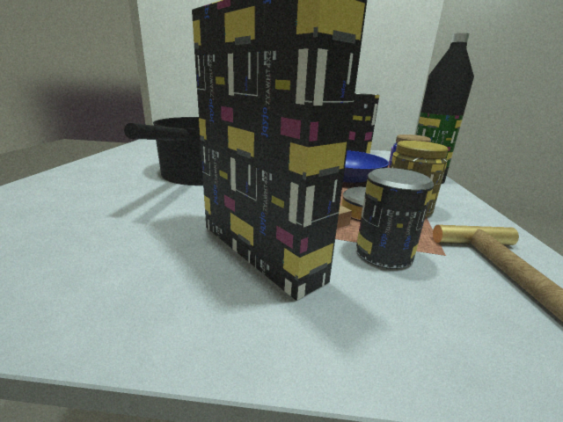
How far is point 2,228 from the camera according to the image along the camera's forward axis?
41.9cm

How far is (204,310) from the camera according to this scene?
288 mm

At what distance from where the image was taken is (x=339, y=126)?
25.7 cm

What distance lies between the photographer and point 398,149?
498 millimetres

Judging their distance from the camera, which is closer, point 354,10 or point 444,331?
point 354,10

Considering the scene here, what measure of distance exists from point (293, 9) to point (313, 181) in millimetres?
132

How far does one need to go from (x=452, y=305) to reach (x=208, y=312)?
251 mm

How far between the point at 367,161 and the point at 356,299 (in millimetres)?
510

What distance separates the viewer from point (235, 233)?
376 mm

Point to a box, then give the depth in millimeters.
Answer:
[362,122], 862 millimeters

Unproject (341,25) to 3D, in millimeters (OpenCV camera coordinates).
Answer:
(45, -138, 221)

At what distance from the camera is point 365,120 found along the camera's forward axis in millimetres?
863

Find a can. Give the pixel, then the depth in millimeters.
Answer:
(393, 216), 337 millimeters

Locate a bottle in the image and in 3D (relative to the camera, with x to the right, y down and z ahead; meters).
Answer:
(447, 97), at (0.347, -0.238, 0.621)

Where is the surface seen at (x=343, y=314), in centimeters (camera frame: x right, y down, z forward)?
(6.1, 10.2, 29.2)

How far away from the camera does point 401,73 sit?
3.228 ft

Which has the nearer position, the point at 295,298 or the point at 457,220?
the point at 295,298

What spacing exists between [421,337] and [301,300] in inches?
4.56

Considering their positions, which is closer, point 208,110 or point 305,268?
point 305,268

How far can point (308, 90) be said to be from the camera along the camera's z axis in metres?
0.228
